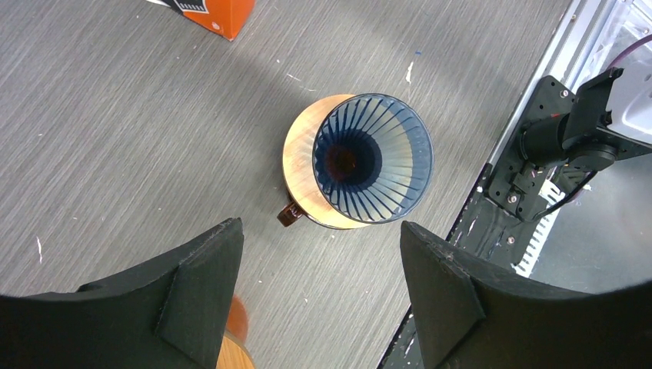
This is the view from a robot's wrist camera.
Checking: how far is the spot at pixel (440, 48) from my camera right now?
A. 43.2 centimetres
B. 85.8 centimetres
A.
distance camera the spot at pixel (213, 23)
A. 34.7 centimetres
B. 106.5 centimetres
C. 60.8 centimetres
A.
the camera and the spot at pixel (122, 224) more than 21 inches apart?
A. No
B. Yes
A.
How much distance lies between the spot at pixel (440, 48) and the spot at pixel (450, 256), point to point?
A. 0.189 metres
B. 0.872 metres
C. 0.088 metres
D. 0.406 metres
D.
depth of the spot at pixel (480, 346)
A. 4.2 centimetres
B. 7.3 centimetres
B.
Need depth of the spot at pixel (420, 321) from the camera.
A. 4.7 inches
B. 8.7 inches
A.
